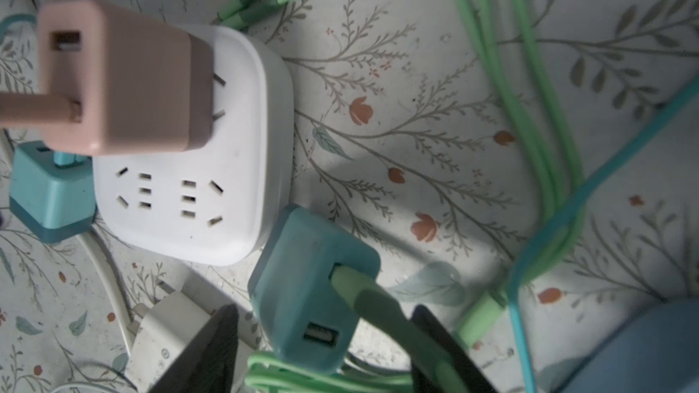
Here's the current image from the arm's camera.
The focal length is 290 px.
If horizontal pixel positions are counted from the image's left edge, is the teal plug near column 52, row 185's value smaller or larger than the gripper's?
smaller

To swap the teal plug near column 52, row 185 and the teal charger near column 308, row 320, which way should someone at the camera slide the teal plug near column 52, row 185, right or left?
right

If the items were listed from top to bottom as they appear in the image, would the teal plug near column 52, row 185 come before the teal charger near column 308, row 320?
yes

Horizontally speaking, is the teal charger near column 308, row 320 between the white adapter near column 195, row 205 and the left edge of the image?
no

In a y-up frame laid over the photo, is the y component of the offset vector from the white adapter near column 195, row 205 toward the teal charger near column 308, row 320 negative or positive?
negative

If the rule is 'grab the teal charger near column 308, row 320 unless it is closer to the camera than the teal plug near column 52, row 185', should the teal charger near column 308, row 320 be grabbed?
no

